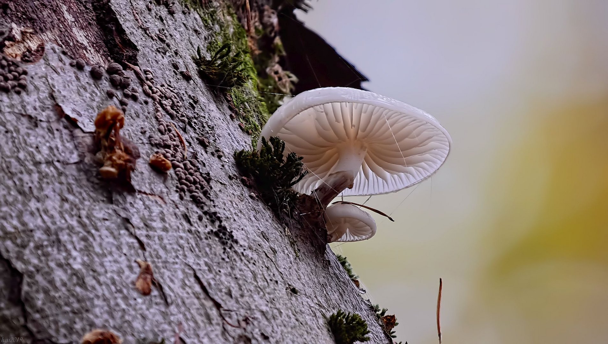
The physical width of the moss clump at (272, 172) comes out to 17 mm.
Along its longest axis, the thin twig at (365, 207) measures 20 mm.
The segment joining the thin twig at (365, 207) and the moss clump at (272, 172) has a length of 43 mm.
